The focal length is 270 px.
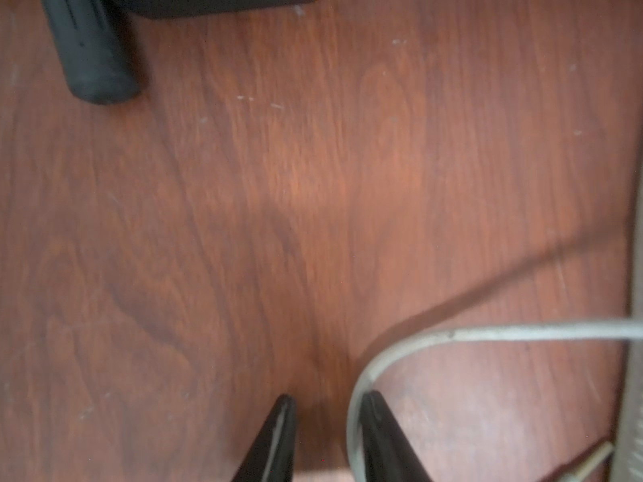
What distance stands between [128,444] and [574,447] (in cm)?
16.9

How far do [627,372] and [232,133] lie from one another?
17.1 centimetres

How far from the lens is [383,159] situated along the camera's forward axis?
0.328ft

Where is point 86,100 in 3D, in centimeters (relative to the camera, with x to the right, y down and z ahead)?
(-7.5, -4.2, 9.1)

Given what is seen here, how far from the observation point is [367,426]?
82 millimetres

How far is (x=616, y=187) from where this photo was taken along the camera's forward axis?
0.10m

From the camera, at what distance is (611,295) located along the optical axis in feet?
0.33

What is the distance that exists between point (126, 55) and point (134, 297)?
0.259ft

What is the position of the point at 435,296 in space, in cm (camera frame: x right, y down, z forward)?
(4.3, 2.0, 9.9)

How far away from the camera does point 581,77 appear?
0.10 m

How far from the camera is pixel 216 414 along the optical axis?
98 millimetres

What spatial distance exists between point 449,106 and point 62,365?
16.6cm

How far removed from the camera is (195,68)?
0.10m

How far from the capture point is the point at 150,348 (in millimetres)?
99
